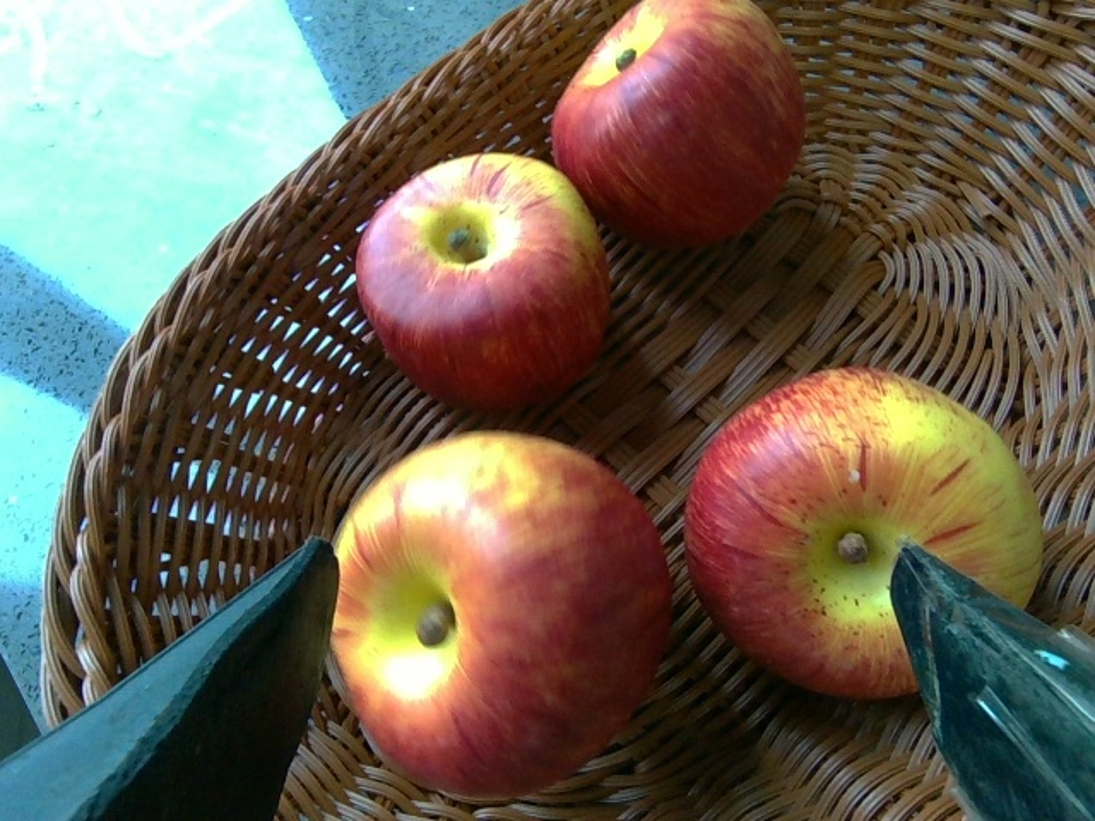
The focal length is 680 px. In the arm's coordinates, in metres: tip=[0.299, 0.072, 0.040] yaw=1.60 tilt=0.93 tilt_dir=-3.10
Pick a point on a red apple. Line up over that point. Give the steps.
Red apple: pixel (849, 462)
Where the gripper would land: (595, 587)
Gap right in the picture ≈ 0.052 m
Gap up in the picture ≈ 0.025 m
Picture right, in the arm's axes = (cos(yaw), sin(yaw)) = (cos(1.60), sin(1.60)) = (-0.029, 1.000)
Picture up, in the arm's axes = (-sin(yaw), cos(yaw)) = (-1.000, -0.029)
Move = gap right · picture right + gap up · picture up = 0.052 · (-0.029, 1.000) + 0.025 · (-1.000, -0.029) = (-0.027, 0.051) m
Goal = tip + move = (0.299, 0.072) + (-0.027, 0.051) = (0.272, 0.123) m
Length of the move = √((-0.027)² + 0.051²) = 0.058 m
Lined up to begin with (within 0.02 m)? 0.058 ≥ 0.02, so no
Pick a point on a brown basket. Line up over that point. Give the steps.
Brown basket: pixel (921, 248)
Where the gripper would land: (595, 587)
Gap right in the picture ≈ 0.120 m
Gap up in the picture ≈ 0.128 m
Picture right, in the arm's axes = (cos(yaw), sin(yaw)) = (cos(1.60), sin(1.60)) = (-0.029, 1.000)
Picture up, in the arm's axes = (-sin(yaw), cos(yaw)) = (-1.000, -0.029)
Move = gap right · picture right + gap up · picture up = 0.120 · (-0.029, 1.000) + 0.128 · (-1.000, -0.029) = (-0.131, 0.116) m
Goal = tip + move = (0.299, 0.072) + (-0.131, 0.116) = (0.168, 0.188) m
Length of the move = √((-0.131)² + 0.116²) = 0.175 m
Lined up to begin with (within 0.02 m)? 0.175 ≥ 0.02, so no
